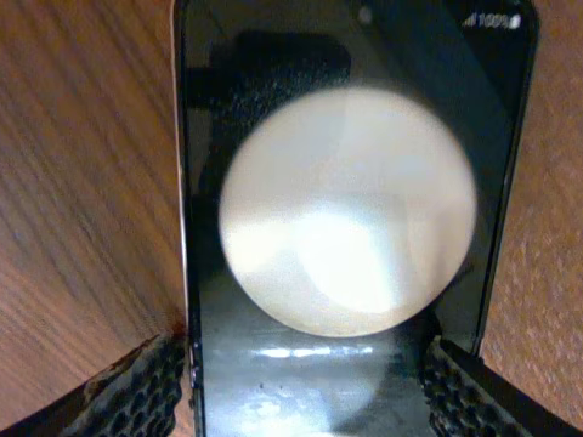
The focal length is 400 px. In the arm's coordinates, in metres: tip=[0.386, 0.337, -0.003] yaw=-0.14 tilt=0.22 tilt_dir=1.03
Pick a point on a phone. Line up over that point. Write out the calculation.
Phone: at (287, 381)
Where the gripper would land: (305, 354)
Gap right in the picture: about -0.004 m
Gap up in the picture: about -0.009 m
Picture right, in the arm's axes = (cos(yaw), sin(yaw)) = (cos(-0.14), sin(-0.14)) = (0.990, -0.140)
Picture up, in the arm's axes = (-sin(yaw), cos(yaw)) = (0.140, 0.990)
Move = gap right * picture right + gap up * picture up = -0.004 * (0.990, -0.140) + (-0.009) * (0.140, 0.990) = (-0.005, -0.008) m
Goal = tip + move = (0.386, 0.337) + (-0.005, -0.008) = (0.381, 0.329) m
Distance to move = sqrt((-0.005)^2 + (-0.008)^2) = 0.009 m
Lined up before moving (within 0.02 m)? 0.009 < 0.02, so yes
